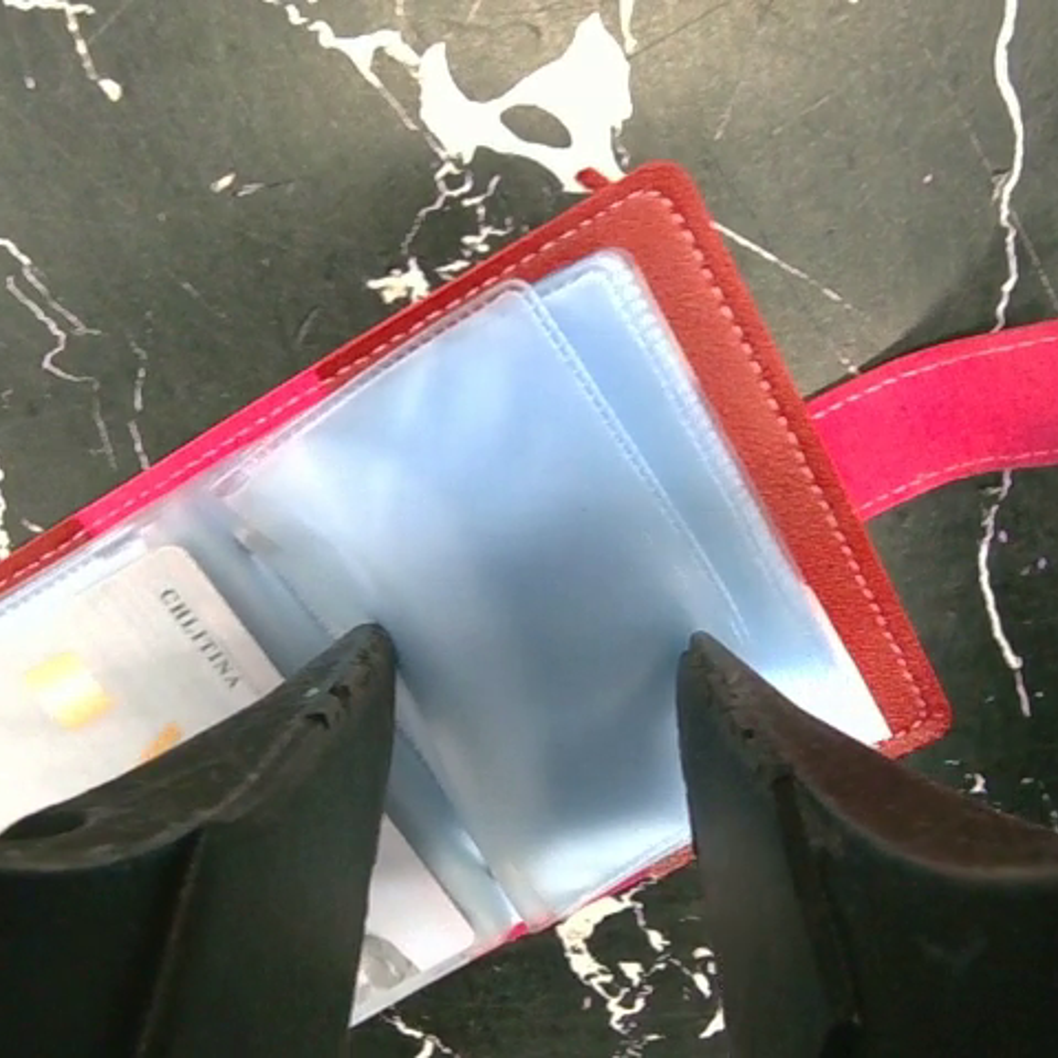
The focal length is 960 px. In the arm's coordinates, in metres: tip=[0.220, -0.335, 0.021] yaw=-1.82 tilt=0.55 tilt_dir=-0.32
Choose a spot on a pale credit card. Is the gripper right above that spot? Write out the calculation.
Pale credit card: at (113, 666)
Where the gripper would land: (531, 651)
Error right in the picture ~ -0.062 m
Error up in the picture ~ 0.002 m
Picture right, in the arm's axes = (cos(yaw), sin(yaw)) = (cos(-1.82), sin(-1.82)) = (-0.247, -0.969)
Picture up, in the arm's axes = (-sin(yaw), cos(yaw)) = (0.969, -0.247)
Move = error right * picture right + error up * picture up = -0.062 * (-0.247, -0.969) + 0.002 * (0.969, -0.247) = (0.017, 0.060) m
Target = tip + move = (0.220, -0.335) + (0.017, 0.060) = (0.237, -0.275) m
Length of the move = sqrt(0.017**2 + 0.060**2) = 0.062 m
Lined up (within 0.02 m)? 0.062 >= 0.02, so no
